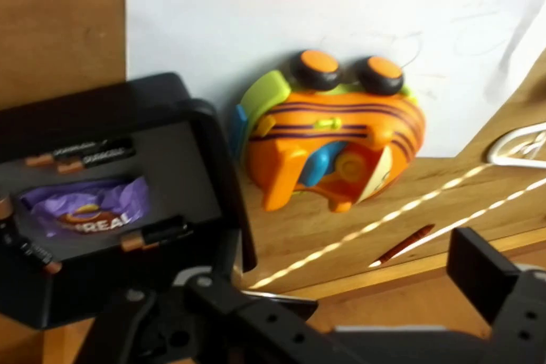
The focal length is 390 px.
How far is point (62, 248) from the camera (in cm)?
29.4
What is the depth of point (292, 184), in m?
0.218
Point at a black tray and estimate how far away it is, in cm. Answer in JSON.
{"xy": [222, 164], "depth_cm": 19.9}
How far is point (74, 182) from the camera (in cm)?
24.2
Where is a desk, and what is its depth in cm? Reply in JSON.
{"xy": [293, 226], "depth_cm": 37.9}
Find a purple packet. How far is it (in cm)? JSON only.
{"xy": [87, 208], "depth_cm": 23.8}
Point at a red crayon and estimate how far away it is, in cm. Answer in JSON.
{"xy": [404, 245], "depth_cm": 48.7}
